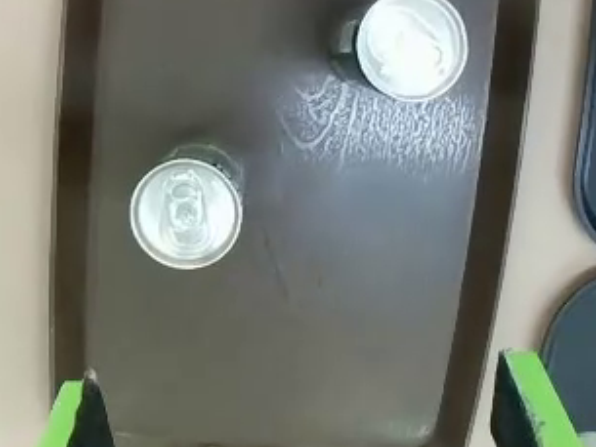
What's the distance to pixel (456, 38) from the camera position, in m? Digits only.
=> 0.31
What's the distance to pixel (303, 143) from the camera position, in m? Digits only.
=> 0.44
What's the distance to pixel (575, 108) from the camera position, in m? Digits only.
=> 0.45
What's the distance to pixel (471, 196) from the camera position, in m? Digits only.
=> 0.45
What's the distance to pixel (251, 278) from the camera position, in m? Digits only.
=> 0.46
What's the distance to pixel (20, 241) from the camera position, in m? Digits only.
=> 0.44
